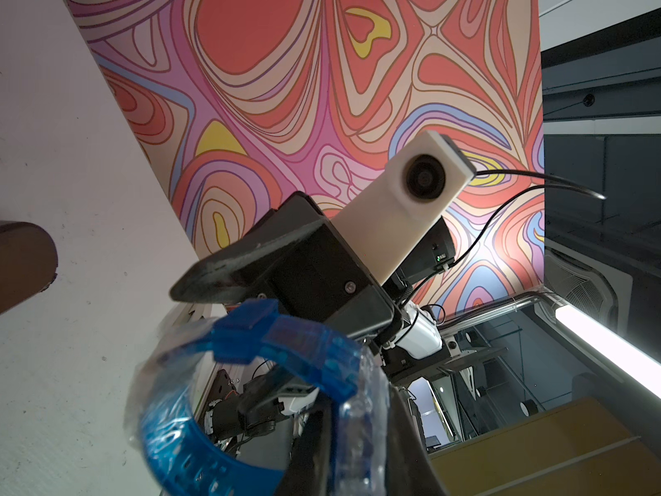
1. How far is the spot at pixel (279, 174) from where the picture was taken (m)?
0.694 meters
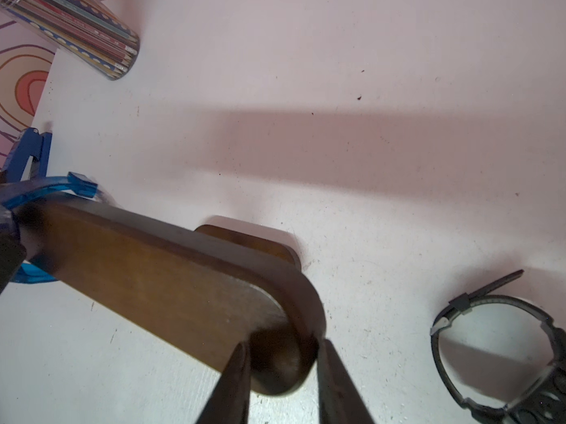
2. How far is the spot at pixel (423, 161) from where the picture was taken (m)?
0.228 meters
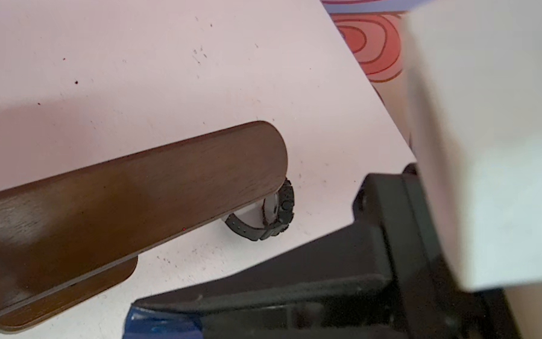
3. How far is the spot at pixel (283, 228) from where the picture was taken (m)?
0.419 meters
